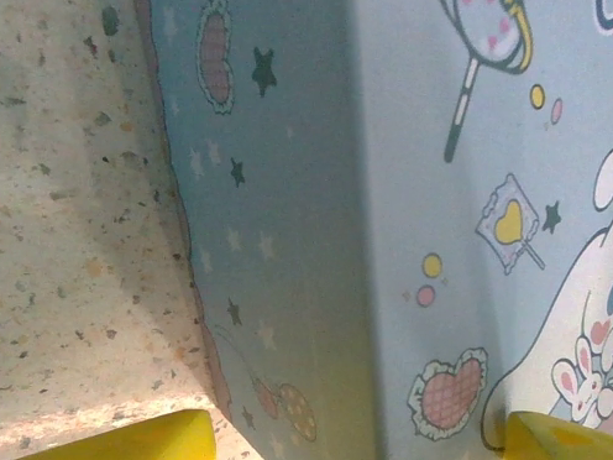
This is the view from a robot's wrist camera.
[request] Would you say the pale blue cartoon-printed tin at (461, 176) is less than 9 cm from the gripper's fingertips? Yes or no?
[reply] yes
